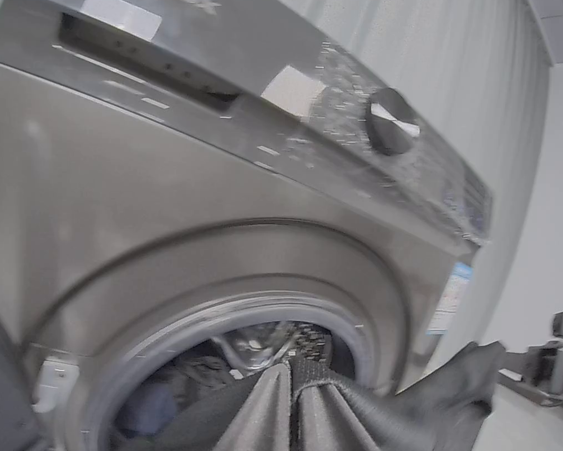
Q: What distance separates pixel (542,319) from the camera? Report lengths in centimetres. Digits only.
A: 160.1
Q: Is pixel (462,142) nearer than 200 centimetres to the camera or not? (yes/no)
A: yes
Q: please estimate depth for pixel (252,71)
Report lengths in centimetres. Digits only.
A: 16.8
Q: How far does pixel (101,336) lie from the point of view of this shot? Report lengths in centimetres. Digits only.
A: 17.8
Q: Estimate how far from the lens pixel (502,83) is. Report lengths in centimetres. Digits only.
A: 133.1
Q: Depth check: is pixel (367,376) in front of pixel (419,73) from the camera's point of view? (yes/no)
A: yes
